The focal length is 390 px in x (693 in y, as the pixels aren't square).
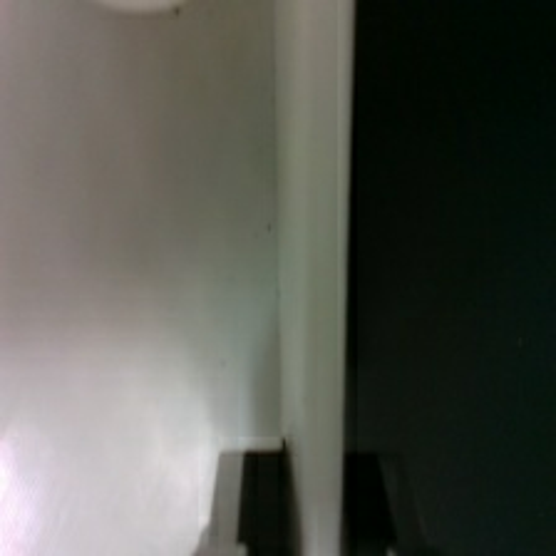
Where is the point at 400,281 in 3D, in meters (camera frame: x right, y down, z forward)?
(0.037, 0.001, 0.122)

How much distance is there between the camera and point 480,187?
0.396 feet

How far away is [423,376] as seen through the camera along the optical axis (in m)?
0.13

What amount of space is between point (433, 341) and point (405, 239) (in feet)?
0.07

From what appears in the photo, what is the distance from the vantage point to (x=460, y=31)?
0.367 ft

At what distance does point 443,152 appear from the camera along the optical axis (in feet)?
0.39

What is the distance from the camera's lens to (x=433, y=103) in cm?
11.4

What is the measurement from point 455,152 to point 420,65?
0.062ft

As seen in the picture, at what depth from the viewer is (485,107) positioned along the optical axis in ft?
0.38

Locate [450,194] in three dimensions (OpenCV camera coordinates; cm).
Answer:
(5.1, -1.3, 12.0)

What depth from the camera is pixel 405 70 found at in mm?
112

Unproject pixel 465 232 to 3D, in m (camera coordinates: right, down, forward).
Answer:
(0.057, -0.007, 0.123)

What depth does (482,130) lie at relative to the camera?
4.63 inches

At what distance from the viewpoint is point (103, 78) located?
76 millimetres
